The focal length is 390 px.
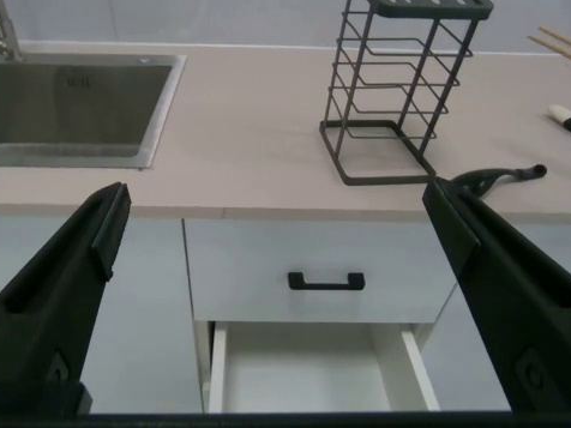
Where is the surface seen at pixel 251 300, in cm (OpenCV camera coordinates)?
(-5.0, 12.2, 55.2)

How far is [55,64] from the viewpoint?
0.73 metres

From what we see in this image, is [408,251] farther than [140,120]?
No

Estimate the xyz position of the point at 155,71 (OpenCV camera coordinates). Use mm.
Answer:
(-257, -280, 759)

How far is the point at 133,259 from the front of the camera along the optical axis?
1.586ft

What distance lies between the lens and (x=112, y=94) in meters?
0.77

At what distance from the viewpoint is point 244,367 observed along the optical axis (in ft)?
2.31

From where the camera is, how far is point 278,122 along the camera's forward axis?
0.60 m

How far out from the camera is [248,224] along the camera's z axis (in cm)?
46.2

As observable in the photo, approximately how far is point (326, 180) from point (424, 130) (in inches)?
9.13

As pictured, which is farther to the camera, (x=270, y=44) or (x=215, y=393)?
(x=270, y=44)

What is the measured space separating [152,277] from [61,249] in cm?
43.7

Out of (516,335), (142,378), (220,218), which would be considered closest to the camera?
(516,335)

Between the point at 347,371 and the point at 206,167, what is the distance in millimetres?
470

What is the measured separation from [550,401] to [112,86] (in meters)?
0.84

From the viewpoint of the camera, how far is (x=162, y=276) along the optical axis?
0.51 metres

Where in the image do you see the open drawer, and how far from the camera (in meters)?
(318,369), 0.721 meters

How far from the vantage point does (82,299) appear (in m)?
0.09
